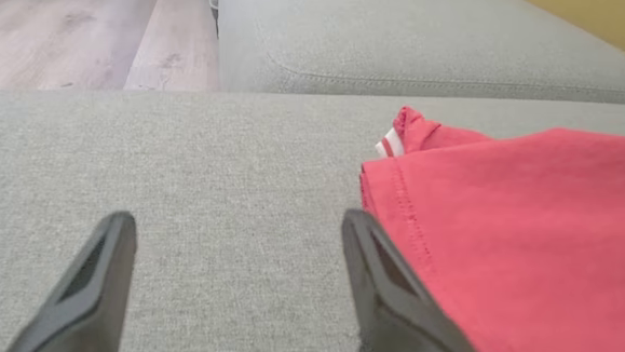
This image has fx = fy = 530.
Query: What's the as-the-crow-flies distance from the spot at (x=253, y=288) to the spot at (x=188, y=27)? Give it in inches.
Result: Around 70.8 inches.
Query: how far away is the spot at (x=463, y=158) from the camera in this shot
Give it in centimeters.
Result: Its depth is about 25.8 centimeters.
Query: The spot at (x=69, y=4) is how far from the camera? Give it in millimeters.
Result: I'd say 1971 millimeters.
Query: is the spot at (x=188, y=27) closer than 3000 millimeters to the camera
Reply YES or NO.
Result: YES
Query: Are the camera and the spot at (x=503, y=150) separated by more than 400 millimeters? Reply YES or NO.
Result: NO
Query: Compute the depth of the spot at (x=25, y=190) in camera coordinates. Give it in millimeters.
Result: About 258 millimeters from the camera.
